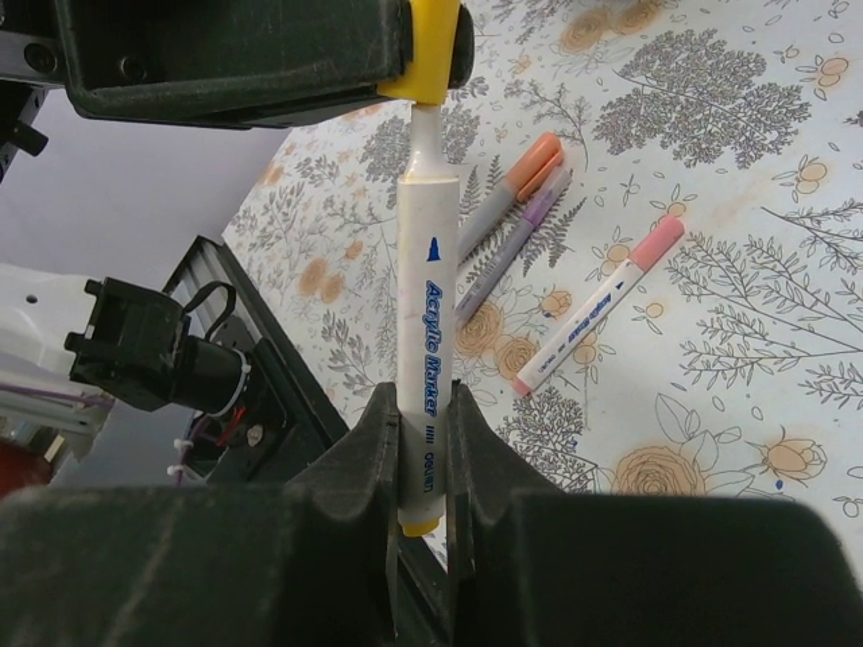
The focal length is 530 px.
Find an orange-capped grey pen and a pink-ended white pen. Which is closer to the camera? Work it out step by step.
Orange-capped grey pen: pixel (544, 155), depth ~ 33.6 cm
Pink-ended white pen: pixel (666, 235), depth ~ 27.2 cm
Comparison: 27.2 < 33.6
Closer: pink-ended white pen
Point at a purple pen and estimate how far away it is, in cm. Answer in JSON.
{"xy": [558, 181], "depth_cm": 33.3}
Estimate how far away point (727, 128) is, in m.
0.280
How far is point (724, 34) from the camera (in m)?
0.303
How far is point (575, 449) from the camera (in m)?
0.266
